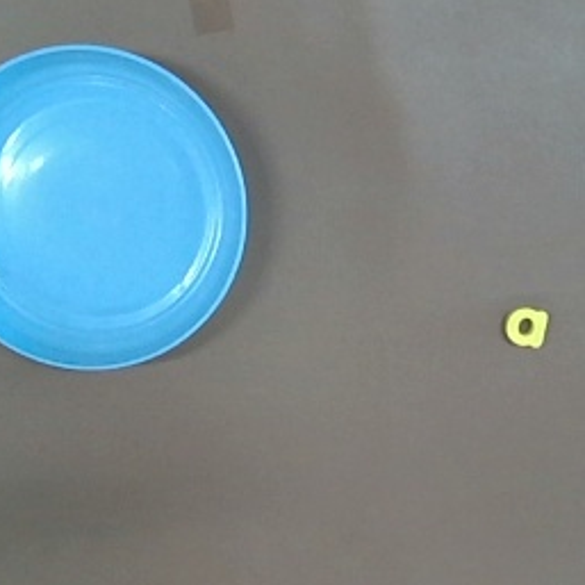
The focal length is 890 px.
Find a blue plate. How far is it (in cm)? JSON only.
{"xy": [83, 183], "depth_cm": 55.6}
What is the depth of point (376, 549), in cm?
60.1
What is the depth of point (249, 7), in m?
0.540
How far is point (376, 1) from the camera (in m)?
0.540
